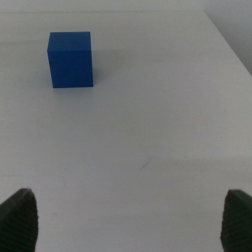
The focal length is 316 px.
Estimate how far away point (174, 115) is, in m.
0.351
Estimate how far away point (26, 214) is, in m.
0.106
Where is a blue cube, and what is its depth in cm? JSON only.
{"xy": [71, 59], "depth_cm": 37.1}
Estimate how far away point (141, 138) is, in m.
0.321
